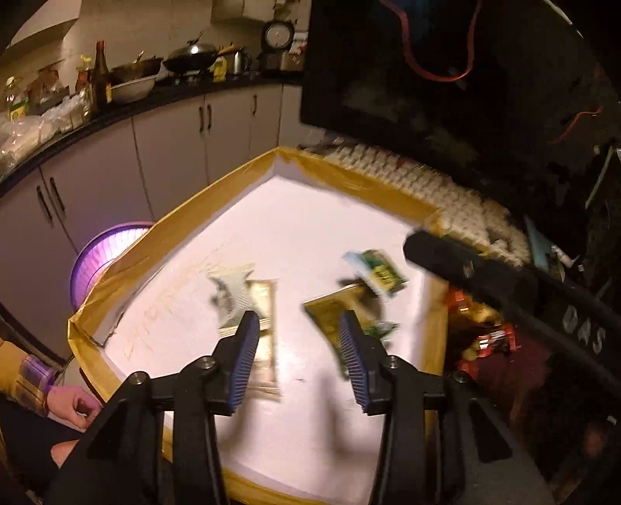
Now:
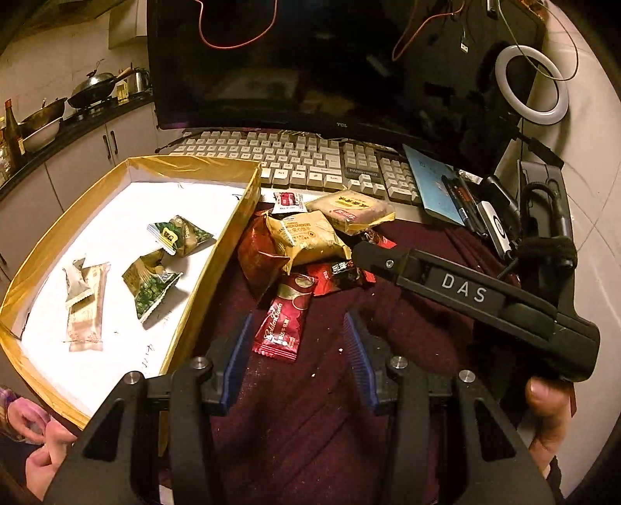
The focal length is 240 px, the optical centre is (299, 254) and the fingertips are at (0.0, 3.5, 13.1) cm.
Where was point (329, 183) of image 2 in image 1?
[478, 245]
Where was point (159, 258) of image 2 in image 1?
[361, 298]
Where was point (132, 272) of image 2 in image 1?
[332, 310]
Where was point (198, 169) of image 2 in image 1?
[367, 190]
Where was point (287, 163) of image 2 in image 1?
[446, 211]
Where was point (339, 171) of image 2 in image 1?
[483, 233]
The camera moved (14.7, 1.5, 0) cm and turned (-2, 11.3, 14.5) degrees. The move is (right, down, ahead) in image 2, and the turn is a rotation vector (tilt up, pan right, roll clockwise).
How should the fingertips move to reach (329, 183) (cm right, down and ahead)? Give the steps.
Match in image 1: (478, 245)
Lens distortion: too large to triangulate
Depth by eye ≈ 31.9 cm
Right of the camera ≈ 4.1 cm
Down from the camera ≈ -9.7 cm
From the fingertips = (right, down, depth) − fingertips = (4.1, -9.7, 31.9) − (0.0, 3.5, 13.1) = (4.1, -13.2, 18.8) cm
Is that point where the fingertips would close? no
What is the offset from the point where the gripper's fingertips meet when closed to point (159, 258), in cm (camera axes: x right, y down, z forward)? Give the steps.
Match in image 1: (361, 298)
Lens distortion: too large to triangulate
Depth by eye ≈ 19.5 cm
Right of the camera ≈ -13.0 cm
Down from the camera ≈ 0.4 cm
From the fingertips = (right, down, depth) − fingertips = (-13.0, 0.4, 19.5) − (0.0, 3.5, 13.1) = (-13.0, -3.1, 6.4) cm
Is that point where the fingertips would close? no
